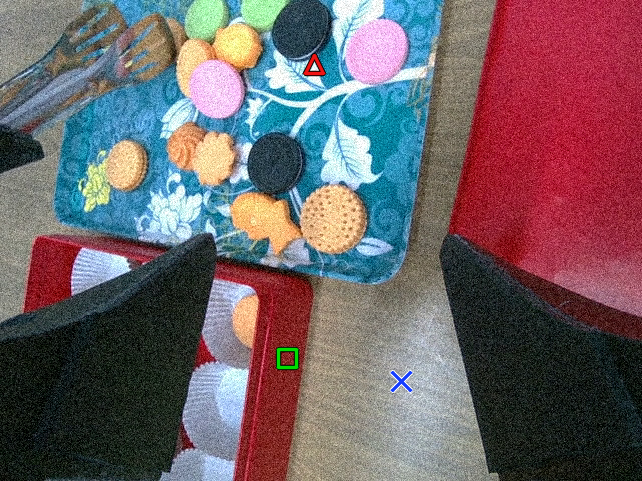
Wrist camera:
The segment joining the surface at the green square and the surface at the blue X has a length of 7.8 centimeters.
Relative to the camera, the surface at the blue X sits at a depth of 25.8 centimeters.
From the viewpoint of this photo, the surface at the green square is 26.5 centimeters away.
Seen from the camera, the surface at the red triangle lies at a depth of 29.5 centimeters.
